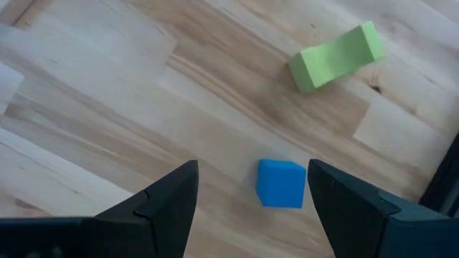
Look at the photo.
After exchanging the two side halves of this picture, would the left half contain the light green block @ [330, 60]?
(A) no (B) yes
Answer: (B)
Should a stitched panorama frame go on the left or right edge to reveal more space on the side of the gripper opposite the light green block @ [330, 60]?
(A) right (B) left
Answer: (B)
